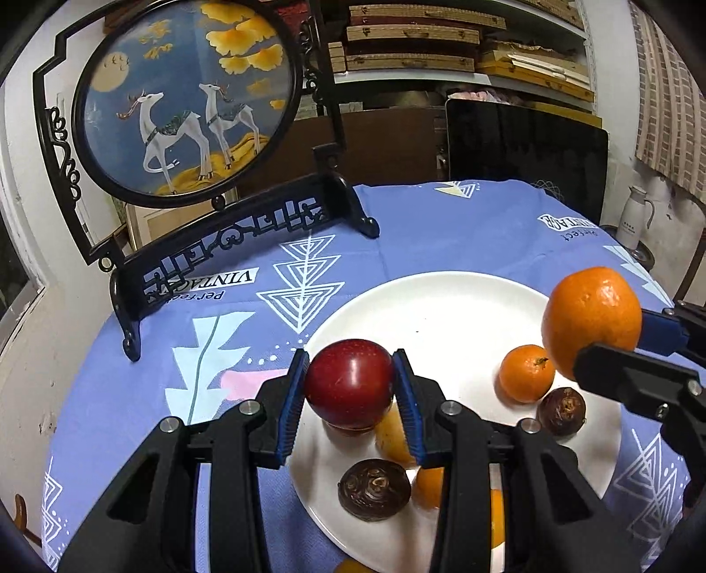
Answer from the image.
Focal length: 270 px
1. The spot at pixel (483, 160) — depth (mm)?
901mm
2. Guess how far the spot at pixel (130, 187) is from the lens. Give it in mm.
230mm
3. How far would I have to move to get from the spot at pixel (130, 187) to the spot at pixel (311, 124) in a straight line (mm)?
860mm
4. At what distance from the camera does the spot at pixel (501, 213) appear (mm)?
399mm
5. If you measured from the camera, how much farther would the spot at pixel (143, 189) be than the spot at pixel (282, 421) (mm)?
168mm
6. Less than 500mm between the lens and the spot at pixel (175, 295)?
Yes
